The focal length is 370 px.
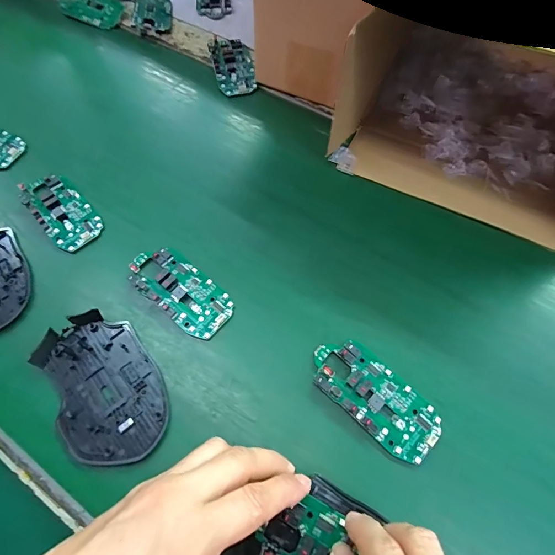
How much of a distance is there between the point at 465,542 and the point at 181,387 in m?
0.211

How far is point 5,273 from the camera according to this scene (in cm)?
31.7

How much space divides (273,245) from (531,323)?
0.219 meters

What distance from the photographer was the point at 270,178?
37.6cm

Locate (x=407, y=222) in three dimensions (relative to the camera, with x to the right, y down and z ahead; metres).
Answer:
(0.119, -0.051, 0.337)

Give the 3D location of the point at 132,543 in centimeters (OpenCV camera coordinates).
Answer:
(-6.4, 11.7, 16.3)

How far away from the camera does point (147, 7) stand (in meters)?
0.462

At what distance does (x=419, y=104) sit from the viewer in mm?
389

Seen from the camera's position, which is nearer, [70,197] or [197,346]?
[197,346]

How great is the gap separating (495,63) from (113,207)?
0.428 metres

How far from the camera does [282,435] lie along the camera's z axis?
10.21 inches

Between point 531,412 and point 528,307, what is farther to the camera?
point 528,307

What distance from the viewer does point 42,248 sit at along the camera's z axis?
1.079 ft

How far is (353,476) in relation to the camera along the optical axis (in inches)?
9.81

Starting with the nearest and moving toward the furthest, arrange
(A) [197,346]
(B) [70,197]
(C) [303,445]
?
(C) [303,445], (A) [197,346], (B) [70,197]

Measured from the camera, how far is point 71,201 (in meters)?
0.348

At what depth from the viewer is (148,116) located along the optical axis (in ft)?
1.380

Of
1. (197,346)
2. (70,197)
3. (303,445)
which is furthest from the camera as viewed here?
(70,197)

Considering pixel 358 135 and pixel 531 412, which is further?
pixel 358 135

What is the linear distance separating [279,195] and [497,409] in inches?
10.02

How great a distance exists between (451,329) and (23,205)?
39.2cm

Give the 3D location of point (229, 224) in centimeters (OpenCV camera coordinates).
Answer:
(-4.7, -5.1, 35.6)

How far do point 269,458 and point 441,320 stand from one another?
171 mm
